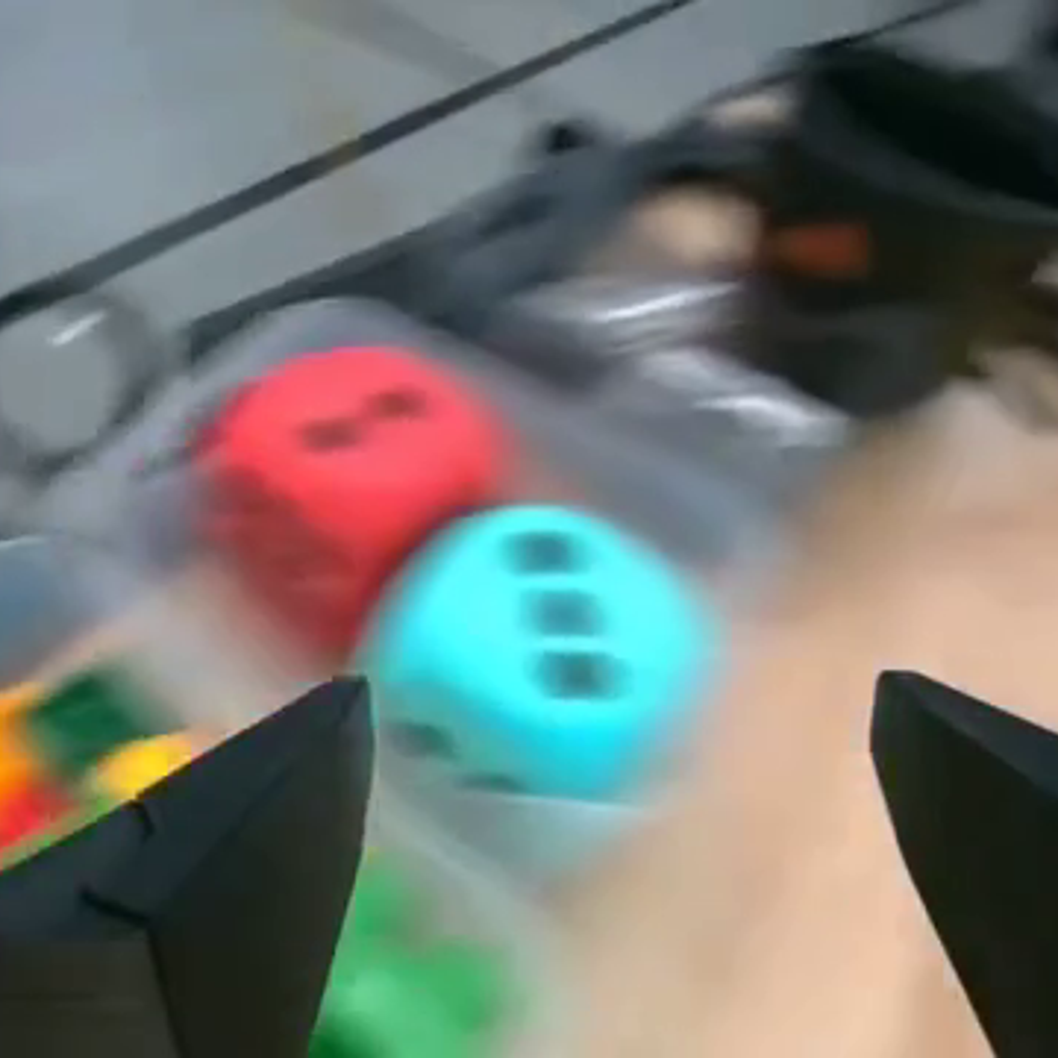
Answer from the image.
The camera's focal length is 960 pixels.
Operator: If this picture were rotated 90 degrees counterclockwise, which of the teal die at <533, 648> or the red die at <345, 468> would be further left?
Robot: The red die.
Operator: From the camera's perspective, is 'to the left of the red die at <345, 468>' a wrong description of where the teal die at <533, 648> is?
Robot: Yes.
